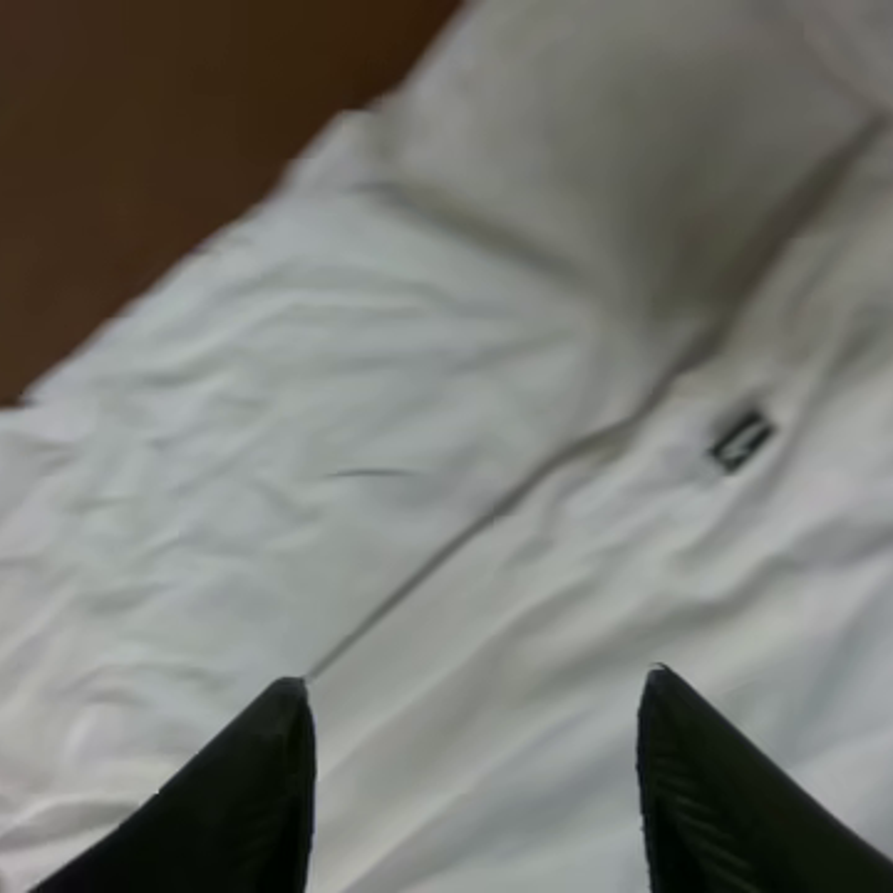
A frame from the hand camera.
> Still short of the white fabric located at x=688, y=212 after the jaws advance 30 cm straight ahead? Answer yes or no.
No.
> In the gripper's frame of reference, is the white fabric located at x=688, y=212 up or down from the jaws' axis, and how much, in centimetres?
Up by 3.6 cm.
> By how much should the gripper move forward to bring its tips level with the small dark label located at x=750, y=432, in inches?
Around 5.0 in.
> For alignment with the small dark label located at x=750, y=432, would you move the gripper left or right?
Right.
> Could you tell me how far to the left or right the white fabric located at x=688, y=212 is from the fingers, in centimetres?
Right by 6.1 cm.
